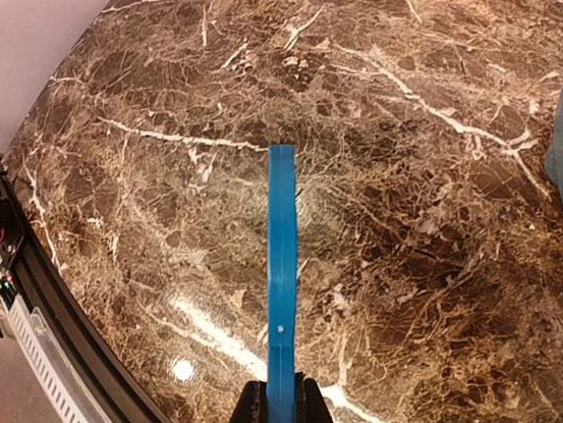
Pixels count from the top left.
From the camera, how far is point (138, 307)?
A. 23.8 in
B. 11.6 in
B
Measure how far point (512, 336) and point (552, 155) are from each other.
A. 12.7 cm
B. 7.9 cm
A
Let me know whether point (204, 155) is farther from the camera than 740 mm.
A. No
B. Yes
A
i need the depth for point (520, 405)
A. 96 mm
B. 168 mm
B
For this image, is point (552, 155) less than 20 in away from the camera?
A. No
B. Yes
B
